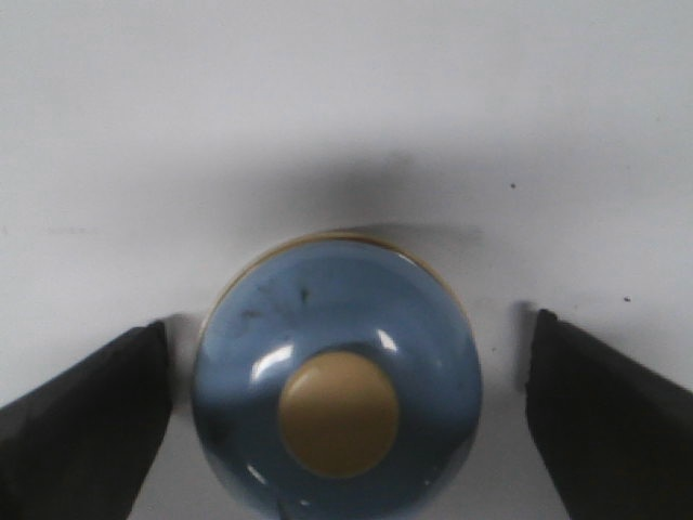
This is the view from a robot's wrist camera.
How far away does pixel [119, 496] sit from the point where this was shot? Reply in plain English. Looks like 8.8 cm.
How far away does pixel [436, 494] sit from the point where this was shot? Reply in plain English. Looks like 10.1 cm.
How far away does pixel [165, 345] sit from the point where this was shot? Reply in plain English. Looks like 12.3 cm.
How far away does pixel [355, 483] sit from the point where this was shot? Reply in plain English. Looks like 9.4 cm.
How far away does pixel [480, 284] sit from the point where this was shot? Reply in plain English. Looks like 13.2 cm.
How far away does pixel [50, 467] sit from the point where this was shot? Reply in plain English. Looks like 6.9 cm.
